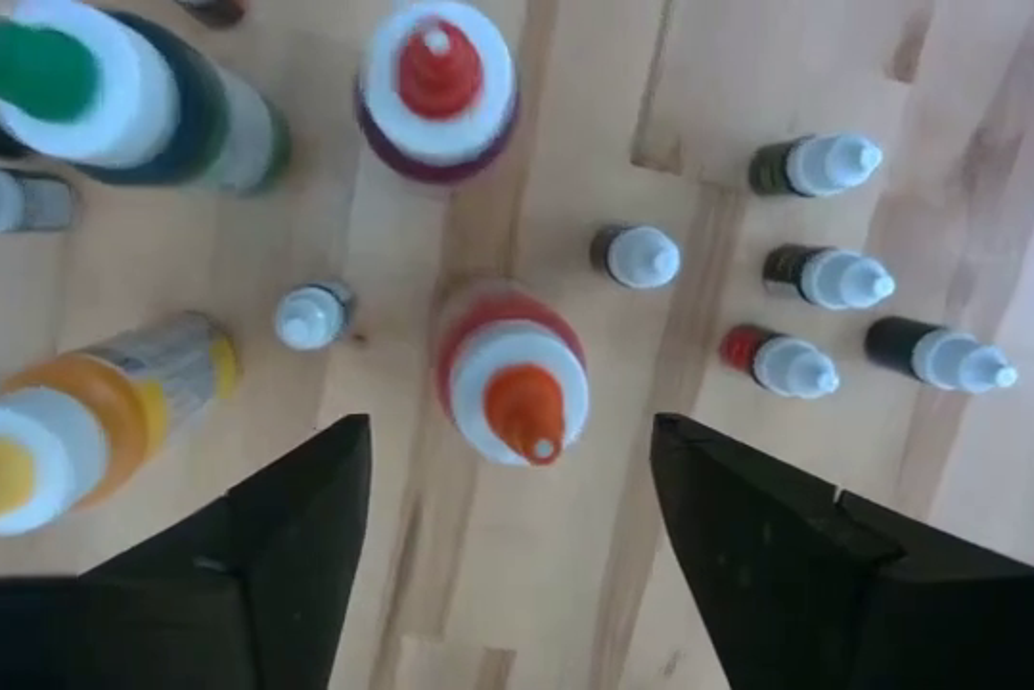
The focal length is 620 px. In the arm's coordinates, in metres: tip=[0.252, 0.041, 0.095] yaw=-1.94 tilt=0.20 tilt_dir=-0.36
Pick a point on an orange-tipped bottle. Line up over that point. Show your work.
Orange-tipped bottle: at (510, 353)
Spot straight below the gripper: (524, 448)
Gap right in the picture ≈ -0.003 m
Gap up in the picture ≈ 0.015 m
Picture right, in the arm's axes = (cos(yaw), sin(yaw)) = (cos(-1.94), sin(-1.94)) = (-0.361, -0.933)
Picture up, in the arm's axes = (-sin(yaw), cos(yaw)) = (0.933, -0.361)
Move = gap right * picture right + gap up * picture up = -0.003 * (-0.361, -0.933) + 0.015 * (0.933, -0.361) = (0.015, -0.003) m
Goal = tip + move = (0.252, 0.041) + (0.015, -0.003) = (0.267, 0.038) m
Length of the move = sqrt(0.015^2 + (-0.003)^2) = 0.015 m
Lined up already (within 0.02 m)? 0.015 < 0.02, so yes
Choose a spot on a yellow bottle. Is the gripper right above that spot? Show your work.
Yellow bottle: at (33, 457)
Spot straight below the gripper: (524, 448)
Gap right in the picture ≈ -0.094 m
Gap up in the picture ≈ -0.005 m
Picture right, in the arm's axes = (cos(yaw), sin(yaw)) = (cos(-1.94), sin(-1.94)) = (-0.361, -0.933)
Picture up, in the arm's axes = (-sin(yaw), cos(yaw)) = (0.933, -0.361)
Move = gap right * picture right + gap up * picture up = -0.094 * (-0.361, -0.933) + (-0.005) * (0.933, -0.361) = (0.029, 0.090) m
Goal = tip + move = (0.252, 0.041) + (0.029, 0.090) = (0.281, 0.131) m
Length of the move = sqrt(0.029^2 + 0.090^2) = 0.095 m
Lined up (within 0.02 m)? 0.095 >= 0.02, so no
